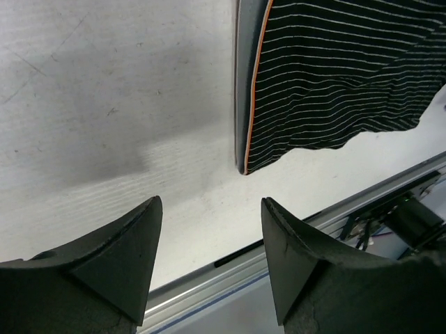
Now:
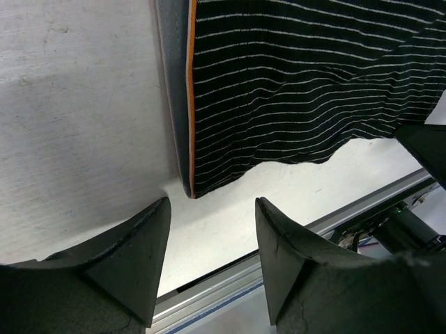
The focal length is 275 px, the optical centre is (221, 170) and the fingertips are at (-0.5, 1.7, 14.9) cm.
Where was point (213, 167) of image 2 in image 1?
[261, 150]
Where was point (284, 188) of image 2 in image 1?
[307, 173]
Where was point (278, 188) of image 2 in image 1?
[303, 173]
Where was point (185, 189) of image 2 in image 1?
[240, 167]
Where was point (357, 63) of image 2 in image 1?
[363, 74]
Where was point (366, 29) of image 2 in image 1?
[368, 51]
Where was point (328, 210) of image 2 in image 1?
[343, 196]
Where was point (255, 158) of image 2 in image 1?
[289, 145]
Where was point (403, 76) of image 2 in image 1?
[400, 82]
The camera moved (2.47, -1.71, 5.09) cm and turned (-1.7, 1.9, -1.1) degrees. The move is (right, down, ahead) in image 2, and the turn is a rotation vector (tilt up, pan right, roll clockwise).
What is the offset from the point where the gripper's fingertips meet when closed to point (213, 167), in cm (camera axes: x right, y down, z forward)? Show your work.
In image 1: (261, 150)
Lens distortion: small
With the camera's turn undone = (261, 150) rotated by (1.7, -1.9, 1.1) degrees = (252, 143)
Parallax in x = 252 - 213 = 39 px
Pixels from centre = 252 - 221 = 31 px
Depth = (focal length · move right - pixels from centre · move ahead) / parallax = (275 · 2.47 - 31 · 5.09) / 39 = (679.25 - 157.79) / 39 = 521.46 / 39 = 13.4 cm
Right of the camera = (x - centre x) · depth / focal length = (213 - 221) · 13.4 / 275 = -0.4 cm
Down from the camera = (y - centre y) · depth / focal length = (167 - 170) · 13.4 / 275 = -0.1 cm
Offset = (right, down, depth) - fingertips = (-0.4, -0.1, 13.4) - (-0.5, 1.7, 14.9) = (0.1, -1.8, -1.5) cm
Between the fingers? no
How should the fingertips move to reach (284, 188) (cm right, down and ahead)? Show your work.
In image 1: (307, 173)
Lens distortion: small
With the camera's turn undone = (307, 173) rotated by (1.7, -1.9, 1.1) degrees = (297, 166)
Parallax in y = 166 - 188 = -22 px
Pixels from centre = 166 - 170 = -4 px
Depth = (focal length · move down - pixels from centre · move ahead) / parallax = (275 · (-1.71) - (-4) · 5.09) / (-22) = (-470.25 - (-20.36)) / (-22) = -449.89 / (-22) = 20.4 cm
Right of the camera = (x - centre x) · depth / focal length = (284 - 221) · 20.4 / 275 = 4.7 cm
Down from the camera = (y - centre y) · depth / focal length = (188 - 170) · 20.4 / 275 = 1.3 cm
Offset = (right, down, depth) - fingertips = (4.7, 1.3, 20.4) - (-0.5, 1.7, 14.9) = (5.2, -0.4, 5.5) cm
Between the fingers? no
